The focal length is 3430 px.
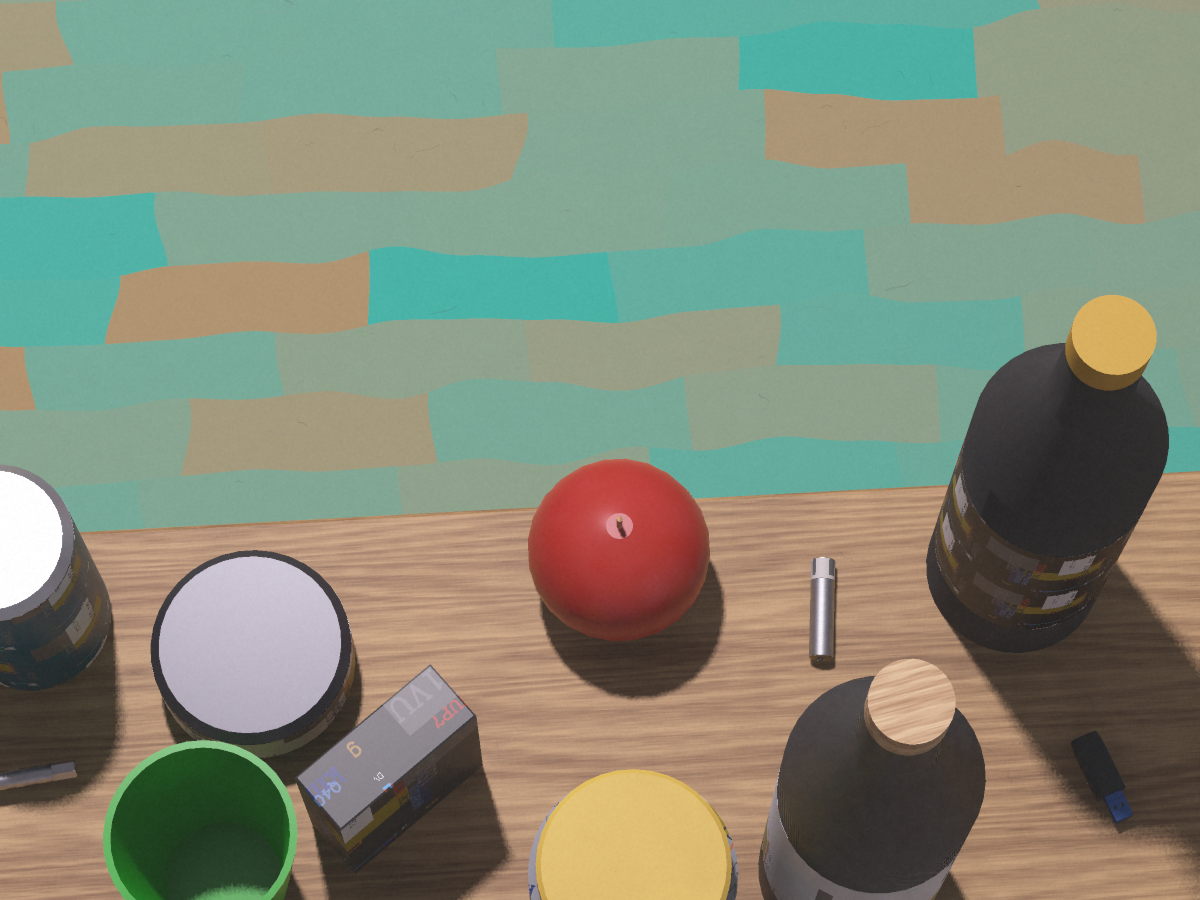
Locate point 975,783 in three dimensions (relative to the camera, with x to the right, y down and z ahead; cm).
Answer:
(13.9, 12.3, 126.6)

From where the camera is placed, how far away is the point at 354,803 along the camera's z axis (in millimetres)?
1369

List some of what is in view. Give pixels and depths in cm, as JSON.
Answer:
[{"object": "battery", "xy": [822, 609], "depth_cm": 147.9}, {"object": "bottle", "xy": [873, 791], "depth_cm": 122.9}]

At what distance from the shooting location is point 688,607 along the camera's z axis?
1.46m

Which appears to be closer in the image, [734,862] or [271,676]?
[734,862]

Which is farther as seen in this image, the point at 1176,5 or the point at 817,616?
the point at 1176,5

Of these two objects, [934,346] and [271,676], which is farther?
[934,346]

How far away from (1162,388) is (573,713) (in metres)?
0.89

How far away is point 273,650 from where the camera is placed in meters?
1.45

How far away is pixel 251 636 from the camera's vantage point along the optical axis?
1.45 meters

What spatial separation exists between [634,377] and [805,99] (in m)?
0.23

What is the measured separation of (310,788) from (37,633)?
131 mm

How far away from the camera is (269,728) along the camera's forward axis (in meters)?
1.44

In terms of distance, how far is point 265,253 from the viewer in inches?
90.35

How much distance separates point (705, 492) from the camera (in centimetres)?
224.5

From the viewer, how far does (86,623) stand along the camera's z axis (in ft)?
4.71

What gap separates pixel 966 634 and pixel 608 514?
172mm

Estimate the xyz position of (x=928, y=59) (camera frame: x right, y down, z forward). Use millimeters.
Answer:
(224, -266, 2340)
